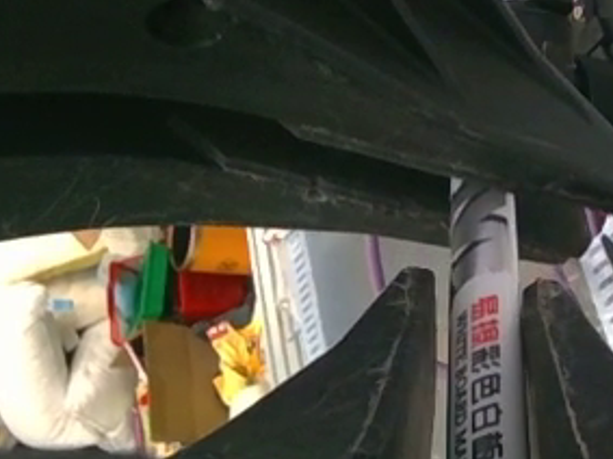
pixel column 312, row 444-pixel column 323, row 120 closer to camera:
pixel column 312, row 444
lens-to-pixel column 159, row 308 distance:
118.9 in
pixel column 92, row 384 depth estimate:
122.8 in
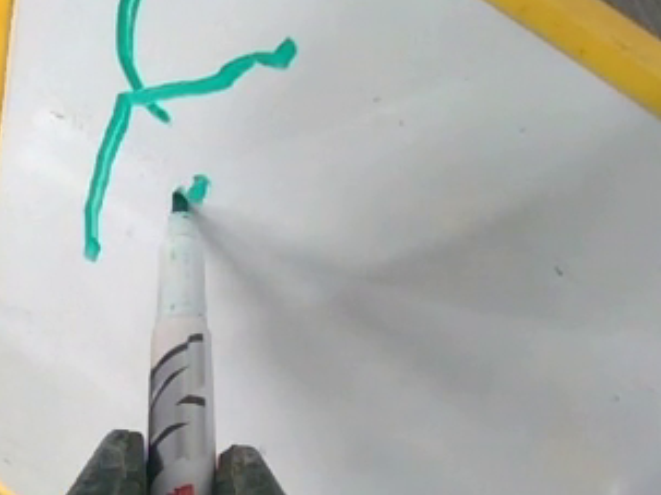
pixel column 544, row 75-pixel column 332, row 151 closer to camera:
pixel column 544, row 75
lens-to-pixel column 304, row 428 distance:
8.3 in
pixel column 542, row 121 depth estimate:
5.3 in
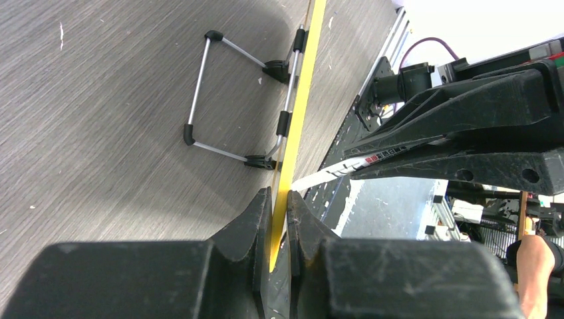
pixel column 563, row 165-pixel column 284, row 249 closer to camera:
pixel column 563, row 165
lens-to-pixel column 18, row 216 distance:
9.7 in
pixel column 530, row 183 depth estimate:
5.4 in
